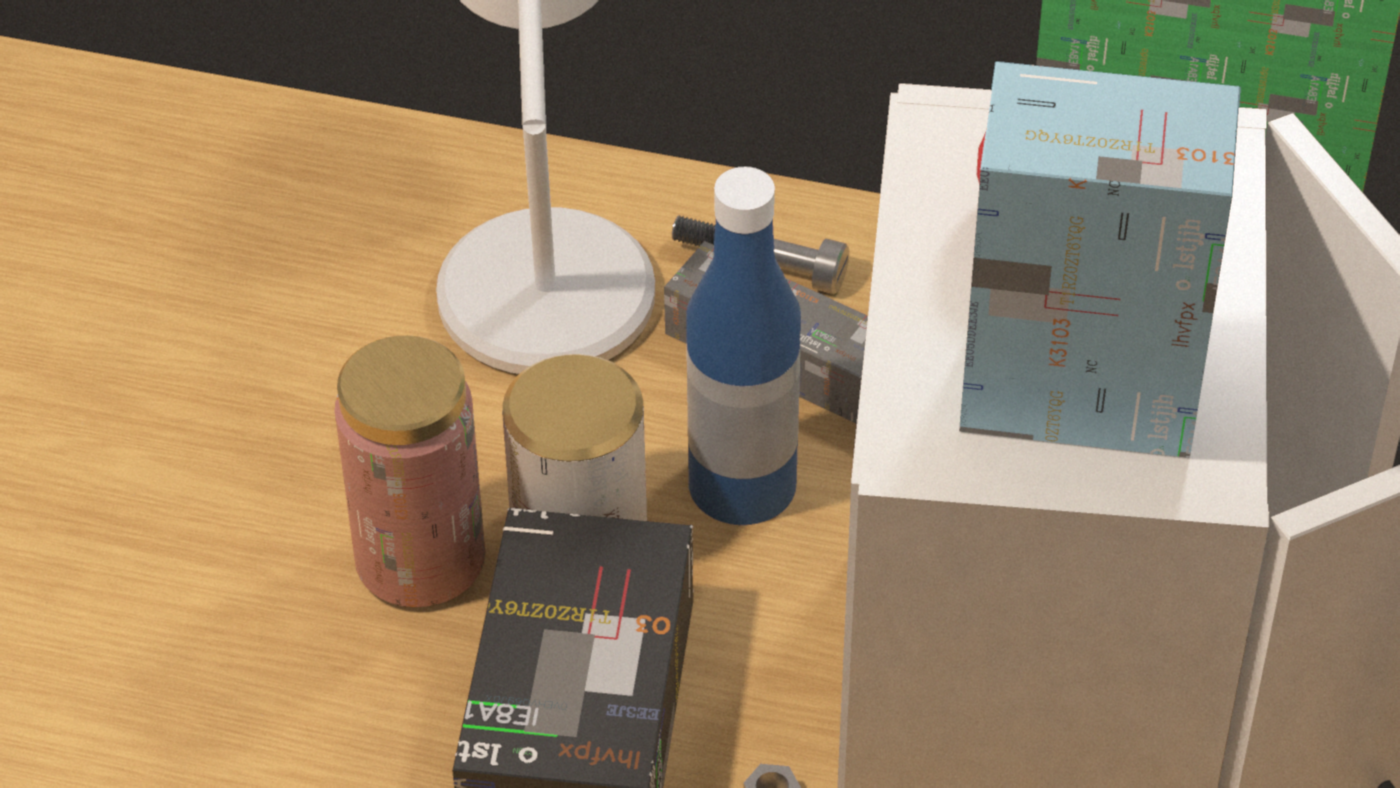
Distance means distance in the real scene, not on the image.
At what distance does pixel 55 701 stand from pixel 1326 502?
70.3 cm

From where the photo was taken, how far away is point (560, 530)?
1.723 meters

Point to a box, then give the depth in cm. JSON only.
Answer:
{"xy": [1097, 257], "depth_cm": 132.2}

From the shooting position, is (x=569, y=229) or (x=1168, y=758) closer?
(x=1168, y=758)

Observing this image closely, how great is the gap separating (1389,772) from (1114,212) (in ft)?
1.323

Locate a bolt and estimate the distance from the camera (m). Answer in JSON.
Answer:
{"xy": [787, 254], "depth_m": 1.917}

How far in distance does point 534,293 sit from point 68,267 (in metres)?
0.279

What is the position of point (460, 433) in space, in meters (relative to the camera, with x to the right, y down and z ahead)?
(-0.122, 0.020, 1.686)

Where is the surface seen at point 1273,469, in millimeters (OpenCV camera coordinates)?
(288, 38, 1659)

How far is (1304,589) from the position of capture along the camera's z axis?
1411mm

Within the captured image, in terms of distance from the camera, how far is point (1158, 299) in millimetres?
1335

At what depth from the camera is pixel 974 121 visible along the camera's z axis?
154.1 centimetres

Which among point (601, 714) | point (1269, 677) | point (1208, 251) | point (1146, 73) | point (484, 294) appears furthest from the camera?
point (484, 294)

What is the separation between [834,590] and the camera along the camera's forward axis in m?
1.781

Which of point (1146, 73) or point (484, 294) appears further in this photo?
point (484, 294)

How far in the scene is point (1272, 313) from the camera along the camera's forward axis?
1602 mm

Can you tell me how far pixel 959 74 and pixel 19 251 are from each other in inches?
54.59

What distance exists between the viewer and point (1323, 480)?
1612 mm

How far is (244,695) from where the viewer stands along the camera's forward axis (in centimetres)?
173.7
